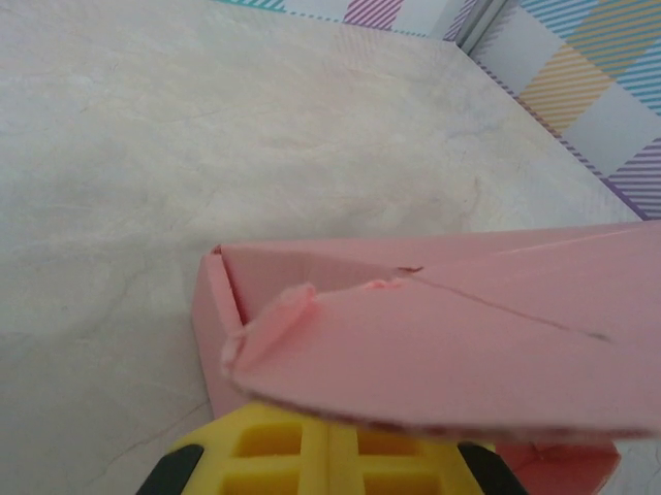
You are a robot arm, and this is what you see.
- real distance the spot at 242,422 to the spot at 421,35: 0.637 m
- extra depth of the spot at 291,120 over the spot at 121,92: 0.055 m
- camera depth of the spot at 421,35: 0.585 m
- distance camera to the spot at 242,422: 0.071 m
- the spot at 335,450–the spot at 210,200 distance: 0.171 m
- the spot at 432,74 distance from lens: 0.469 m
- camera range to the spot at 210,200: 0.212 m
